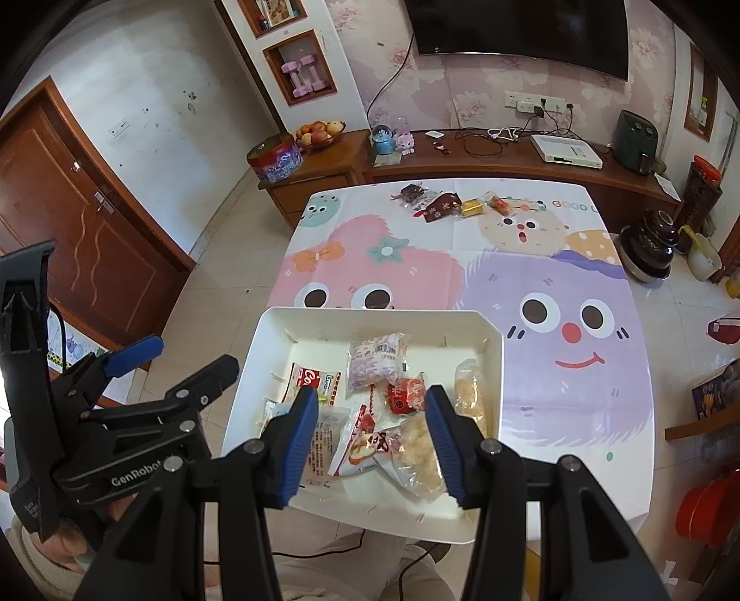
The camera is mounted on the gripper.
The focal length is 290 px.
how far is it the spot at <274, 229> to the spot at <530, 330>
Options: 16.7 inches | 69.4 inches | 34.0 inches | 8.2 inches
69.4 inches
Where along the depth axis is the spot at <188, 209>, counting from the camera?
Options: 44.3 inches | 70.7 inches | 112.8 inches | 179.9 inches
70.7 inches
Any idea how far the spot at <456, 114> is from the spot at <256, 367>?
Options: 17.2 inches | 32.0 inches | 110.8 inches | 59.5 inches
59.5 inches
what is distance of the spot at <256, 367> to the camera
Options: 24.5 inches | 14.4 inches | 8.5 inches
14.4 inches
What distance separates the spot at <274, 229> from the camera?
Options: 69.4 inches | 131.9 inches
69.4 inches
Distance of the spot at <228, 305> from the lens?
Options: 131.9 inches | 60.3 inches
60.3 inches
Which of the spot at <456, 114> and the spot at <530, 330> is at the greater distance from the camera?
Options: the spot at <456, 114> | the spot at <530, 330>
the spot at <456, 114>
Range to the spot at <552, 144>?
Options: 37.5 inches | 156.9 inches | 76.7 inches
37.5 inches
